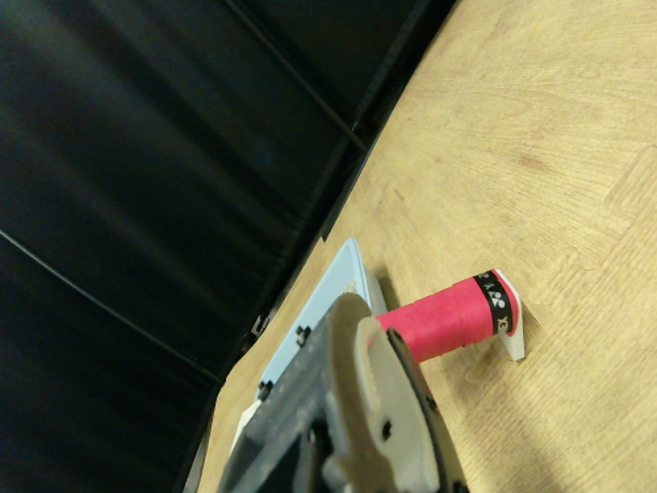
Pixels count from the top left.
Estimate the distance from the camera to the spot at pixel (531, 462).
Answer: Roughly 16.0 centimetres from the viewpoint.
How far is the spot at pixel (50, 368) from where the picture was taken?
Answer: Maybe 62.6 centimetres.
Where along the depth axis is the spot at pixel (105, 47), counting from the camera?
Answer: It's 56.1 centimetres away.
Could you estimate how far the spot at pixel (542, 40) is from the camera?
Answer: It's 30.0 centimetres away.
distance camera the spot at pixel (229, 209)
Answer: Its depth is about 65.3 centimetres.
